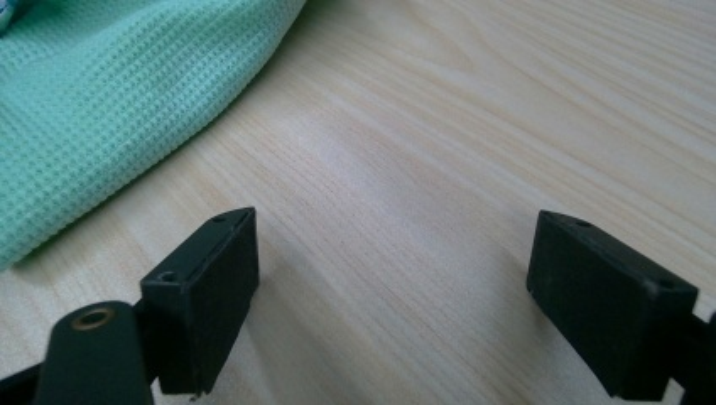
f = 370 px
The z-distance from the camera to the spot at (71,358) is 4.6 centimeters.
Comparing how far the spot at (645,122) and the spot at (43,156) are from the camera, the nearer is the spot at (43,156).
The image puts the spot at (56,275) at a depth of 10.7 centimeters.
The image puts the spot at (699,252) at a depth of 10.8 centimeters.
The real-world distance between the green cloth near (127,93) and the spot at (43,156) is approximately 3.0 centimeters.
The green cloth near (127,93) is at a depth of 11.4 centimeters.
